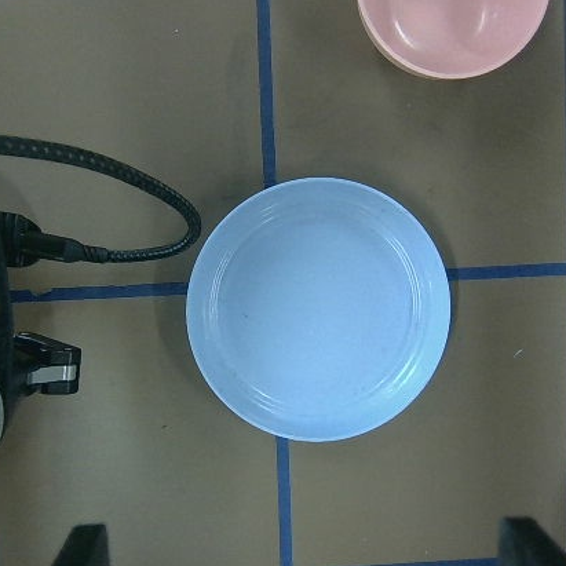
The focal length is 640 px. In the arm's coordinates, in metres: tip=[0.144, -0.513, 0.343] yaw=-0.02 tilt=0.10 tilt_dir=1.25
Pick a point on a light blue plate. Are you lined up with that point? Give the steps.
Light blue plate: pixel (321, 300)
Spot straight below the gripper: (256, 371)
Offset right in the image ≈ 0.052 m
Offset up in the image ≈ 0.054 m
Image right, in the arm's axes = (cos(yaw), sin(yaw)) = (cos(-0.02), sin(-0.02)) = (1.000, -0.020)
Image up, in the arm's axes = (-sin(yaw), cos(yaw)) = (0.020, 1.000)
Move = offset right · image right + offset up · image up = 0.052 · (1.000, -0.020) + 0.054 · (0.020, 1.000) = (0.053, 0.053) m
Target = tip + move = (0.144, -0.513) + (0.053, 0.053) = (0.197, -0.460) m
Length of the move = √(0.053² + 0.053²) = 0.075 m
Lined up (within 0.02 m)? 0.075 ≥ 0.02, so no
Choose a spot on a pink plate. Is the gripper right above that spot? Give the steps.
Pink plate: pixel (444, 25)
Spot straight below the gripper: (256, 371)
Offset right in the image ≈ 0.147 m
Offset up in the image ≈ 0.260 m
Image right, in the arm's axes = (cos(yaw), sin(yaw)) = (cos(-0.02), sin(-0.02)) = (1.000, -0.020)
Image up, in the arm's axes = (-sin(yaw), cos(yaw)) = (0.020, 1.000)
Move = offset right · image right + offset up · image up = 0.147 · (1.000, -0.020) + 0.260 · (0.020, 1.000) = (0.152, 0.257) m
Target = tip + move = (0.144, -0.513) + (0.152, 0.257) = (0.296, -0.256) m
Length of the move = √(0.152² + 0.257²) = 0.299 m
Lined up (within 0.02 m)? 0.299 ≥ 0.02, so no
